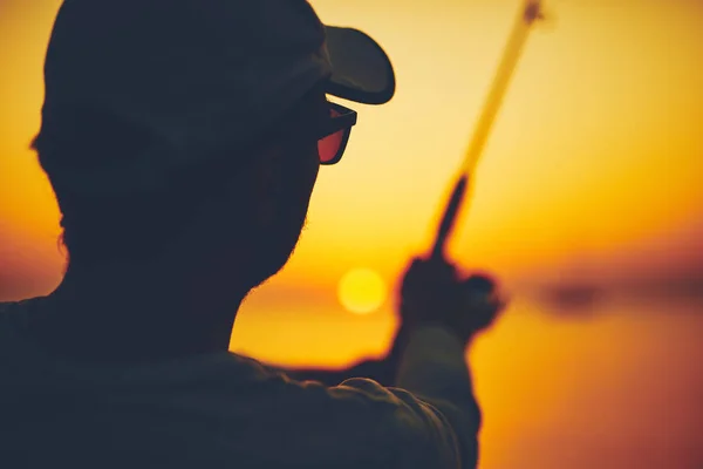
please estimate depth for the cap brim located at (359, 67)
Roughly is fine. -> Approximately 75 cm.
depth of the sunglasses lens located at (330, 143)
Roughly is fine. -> The camera is 79 cm from the sunglasses lens located at (330, 143).
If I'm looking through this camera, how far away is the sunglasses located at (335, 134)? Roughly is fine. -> It's roughly 78 cm from the lens.
